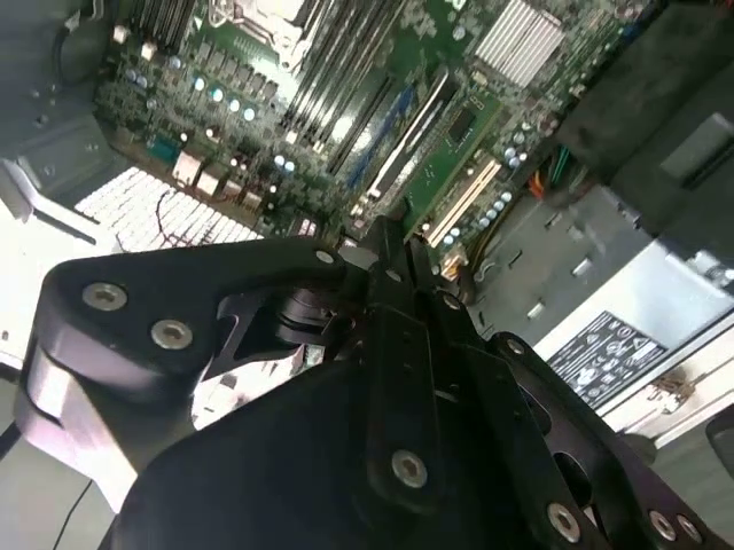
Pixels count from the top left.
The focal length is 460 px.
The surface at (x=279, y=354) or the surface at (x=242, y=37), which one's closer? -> The surface at (x=279, y=354).
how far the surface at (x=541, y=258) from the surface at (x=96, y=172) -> 30.9 cm.
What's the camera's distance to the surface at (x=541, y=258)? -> 30.4 cm.
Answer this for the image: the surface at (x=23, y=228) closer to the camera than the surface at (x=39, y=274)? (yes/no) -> Yes.
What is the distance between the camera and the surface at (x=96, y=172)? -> 30.9 cm.
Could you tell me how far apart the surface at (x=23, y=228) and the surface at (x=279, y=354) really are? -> 23.7 cm.
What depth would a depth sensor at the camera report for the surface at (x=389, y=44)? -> 31.7 cm.
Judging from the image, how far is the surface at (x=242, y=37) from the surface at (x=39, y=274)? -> 34.6 cm.
